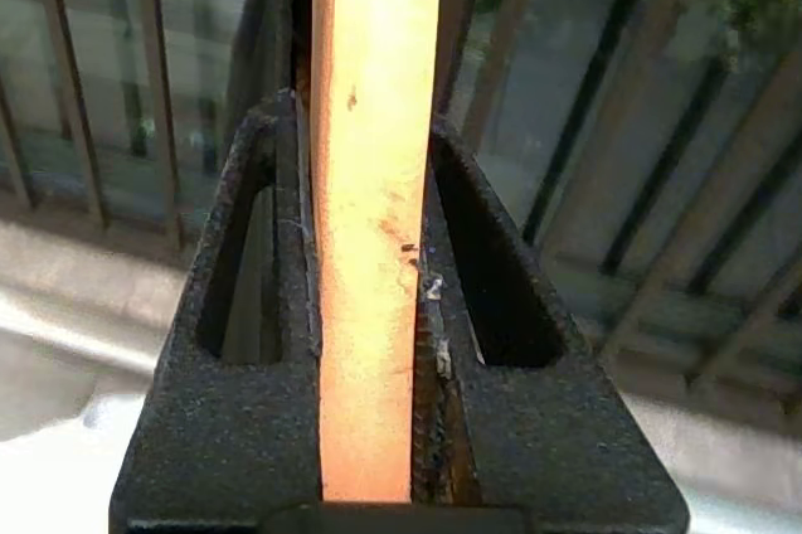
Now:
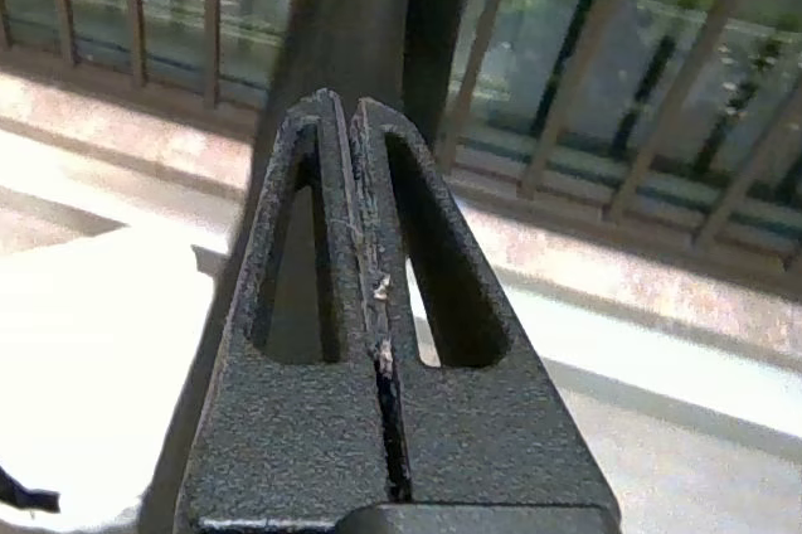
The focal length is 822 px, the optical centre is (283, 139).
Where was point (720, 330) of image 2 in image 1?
[718, 478]
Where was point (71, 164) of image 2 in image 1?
[38, 300]
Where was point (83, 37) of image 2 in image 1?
[36, 170]
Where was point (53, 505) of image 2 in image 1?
out of view
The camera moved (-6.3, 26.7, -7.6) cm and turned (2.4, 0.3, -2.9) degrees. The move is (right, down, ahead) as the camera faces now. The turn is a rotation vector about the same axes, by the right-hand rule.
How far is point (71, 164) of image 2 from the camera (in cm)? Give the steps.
In image 1: (38, 300)
Lens distortion: small
Corrected for the turn = (38, 300) rotated by (-2.4, -0.3, 2.9) degrees = (22, 323)
Parallax in y = 323 - 164 = 159 px
Pixels from centre = 323 - 139 = 184 px
Depth = (focal length * move down - pixels from centre * move ahead) / parallax = (822 * 26.7 - 184 * (-7.6)) / 159 = (21947.4 - (-1398.4)) / 159 = 23345.8 / 159 = 146.8 cm
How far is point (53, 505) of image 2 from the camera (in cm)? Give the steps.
In image 1: out of view, so can't triangulate
Depth ~ 88.9 cm
